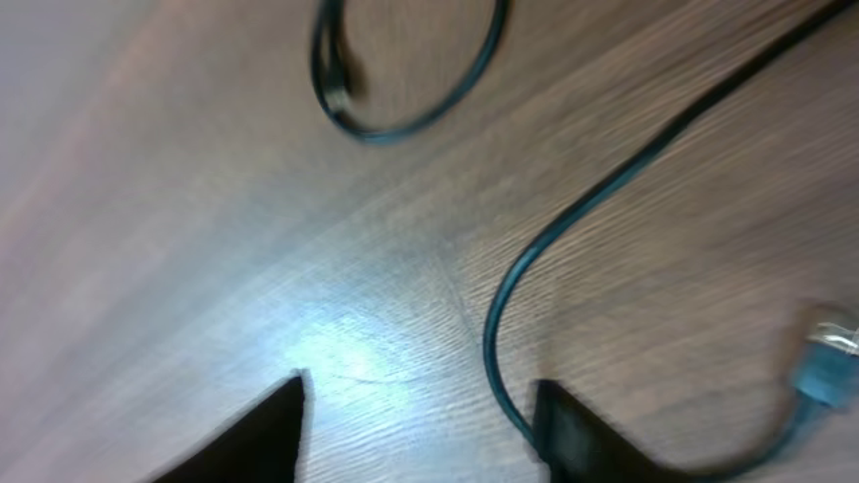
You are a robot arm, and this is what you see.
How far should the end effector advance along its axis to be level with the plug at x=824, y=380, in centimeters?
About 4.8 centimeters, forward only.
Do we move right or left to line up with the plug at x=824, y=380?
That's right.
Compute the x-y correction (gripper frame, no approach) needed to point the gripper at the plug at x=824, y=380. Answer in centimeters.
Shift 14.2 centimeters right and 3.8 centimeters down.
